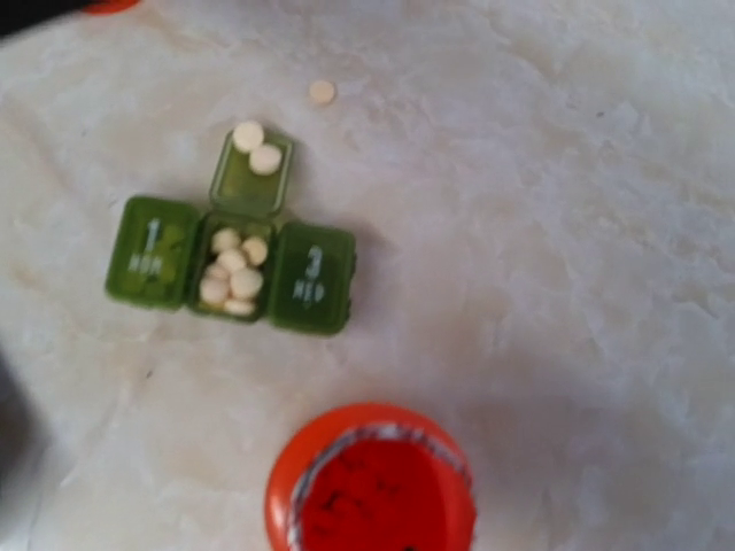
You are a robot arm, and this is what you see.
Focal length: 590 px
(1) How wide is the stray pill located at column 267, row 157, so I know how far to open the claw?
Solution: 0.013 m
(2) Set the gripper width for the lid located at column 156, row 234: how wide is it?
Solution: 0.028 m
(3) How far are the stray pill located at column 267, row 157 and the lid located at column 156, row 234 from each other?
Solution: 0.055 m
